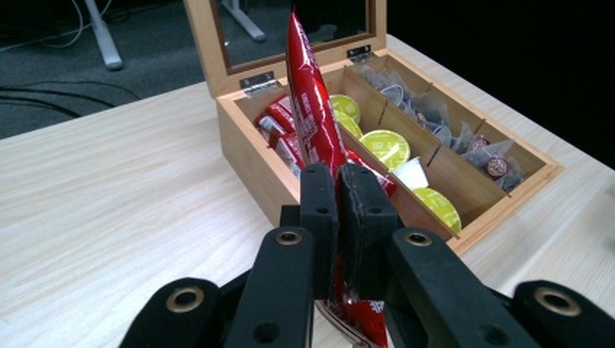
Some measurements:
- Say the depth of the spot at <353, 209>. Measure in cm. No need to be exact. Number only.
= 8
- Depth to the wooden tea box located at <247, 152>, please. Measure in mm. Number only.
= 278
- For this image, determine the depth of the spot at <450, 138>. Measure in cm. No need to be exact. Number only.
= 32
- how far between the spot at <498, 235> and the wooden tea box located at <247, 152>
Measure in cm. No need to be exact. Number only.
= 26
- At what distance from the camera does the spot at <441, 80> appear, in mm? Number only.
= 498
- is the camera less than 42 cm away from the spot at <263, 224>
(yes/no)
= yes
